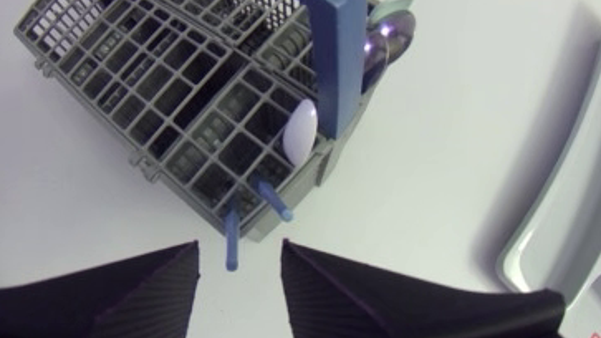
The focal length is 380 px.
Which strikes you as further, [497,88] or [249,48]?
[497,88]

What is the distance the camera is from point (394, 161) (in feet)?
0.971

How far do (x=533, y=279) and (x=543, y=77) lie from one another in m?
0.195

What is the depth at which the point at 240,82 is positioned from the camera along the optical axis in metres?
0.180

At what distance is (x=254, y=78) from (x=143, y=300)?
5.48 inches

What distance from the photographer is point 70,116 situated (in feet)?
0.996

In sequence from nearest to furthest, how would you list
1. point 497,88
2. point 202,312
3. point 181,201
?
point 202,312 → point 181,201 → point 497,88

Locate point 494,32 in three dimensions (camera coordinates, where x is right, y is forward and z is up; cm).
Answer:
(20.1, 32.9, 13.3)

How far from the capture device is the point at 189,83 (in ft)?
0.595

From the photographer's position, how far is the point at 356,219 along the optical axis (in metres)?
0.285

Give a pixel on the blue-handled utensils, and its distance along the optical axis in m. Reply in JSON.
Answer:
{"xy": [275, 204], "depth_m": 0.161}

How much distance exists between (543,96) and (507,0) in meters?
0.115

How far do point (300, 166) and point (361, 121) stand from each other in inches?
5.87

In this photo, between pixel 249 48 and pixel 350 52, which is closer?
pixel 350 52

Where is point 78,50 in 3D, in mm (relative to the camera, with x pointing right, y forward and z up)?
(-131, 188, 71)

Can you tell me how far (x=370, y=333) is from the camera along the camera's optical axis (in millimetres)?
52

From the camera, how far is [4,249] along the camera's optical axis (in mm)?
271

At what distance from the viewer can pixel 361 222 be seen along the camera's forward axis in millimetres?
284
